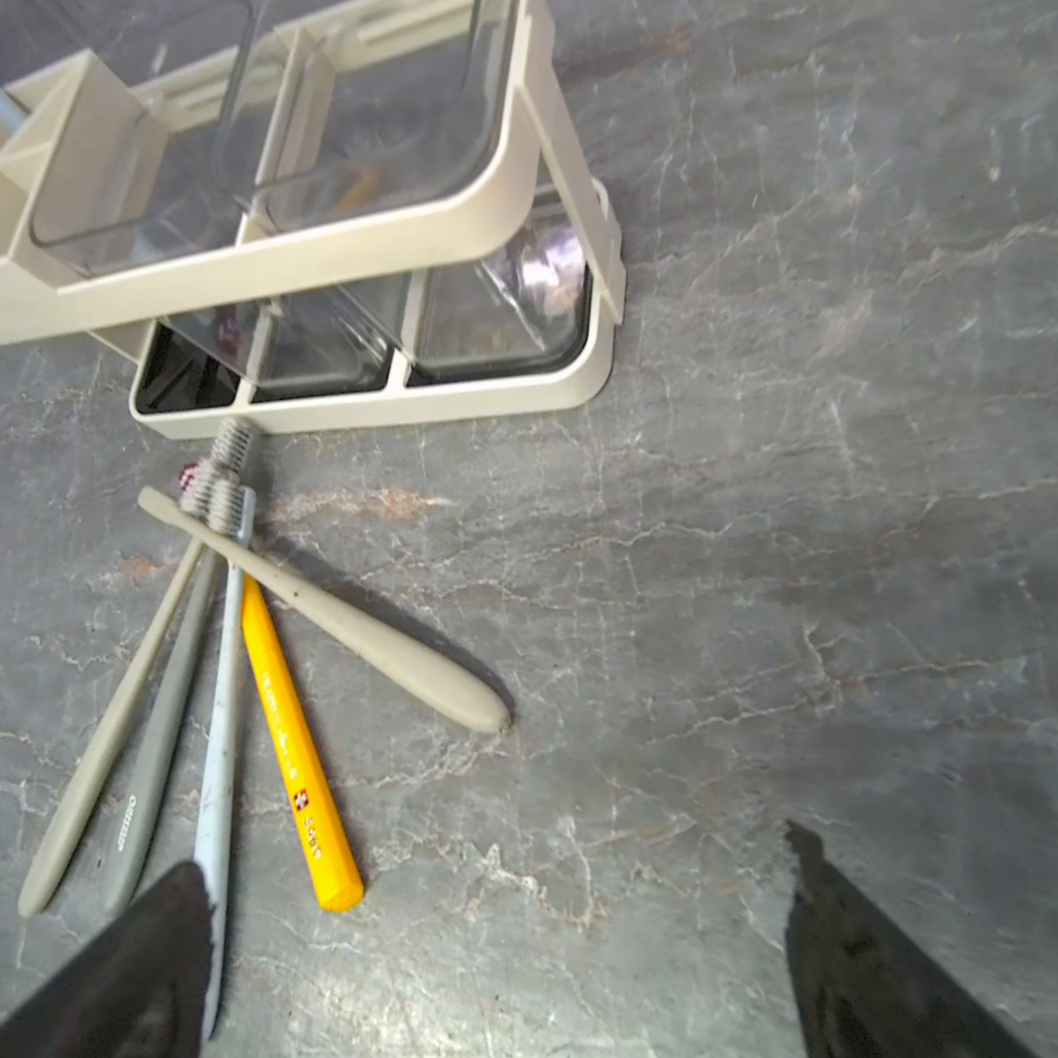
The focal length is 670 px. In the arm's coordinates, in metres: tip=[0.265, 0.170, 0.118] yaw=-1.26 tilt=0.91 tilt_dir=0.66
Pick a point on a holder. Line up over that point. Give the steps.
Holder: at (260, 248)
Where the gripper would land: (650, 857)
Offset right in the image ≈ -0.073 m
Offset up in the image ≈ 0.141 m
Image right, in the arm's axes = (cos(yaw), sin(yaw)) = (cos(-1.26), sin(-1.26)) = (0.306, -0.952)
Image up, in the arm's axes = (-sin(yaw), cos(yaw)) = (0.952, 0.306)
Move = offset right × image right + offset up × image up = -0.073 × (0.306, -0.952) + 0.141 × (0.952, 0.306) = (0.112, 0.113) m
Goal = tip + move = (0.265, 0.170) + (0.112, 0.113) = (0.377, 0.283) m
Length of the move = √(0.112² + 0.113²) = 0.159 m
Already lined up (within 0.02 m)? 0.159 ≥ 0.02, so no
